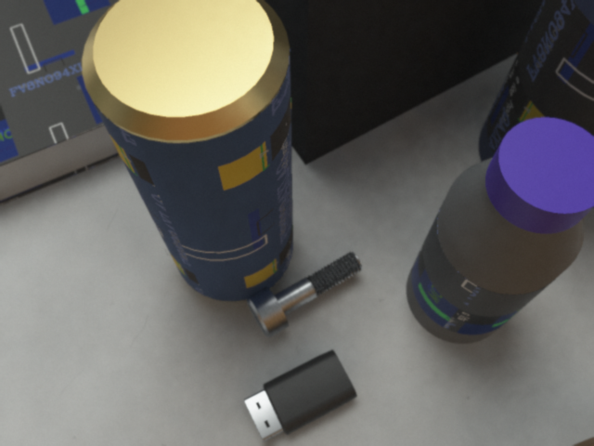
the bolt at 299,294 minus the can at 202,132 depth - 10.5 cm
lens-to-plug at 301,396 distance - 23.4 cm
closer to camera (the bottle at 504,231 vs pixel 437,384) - the bottle at 504,231
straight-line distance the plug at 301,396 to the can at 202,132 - 12.9 cm
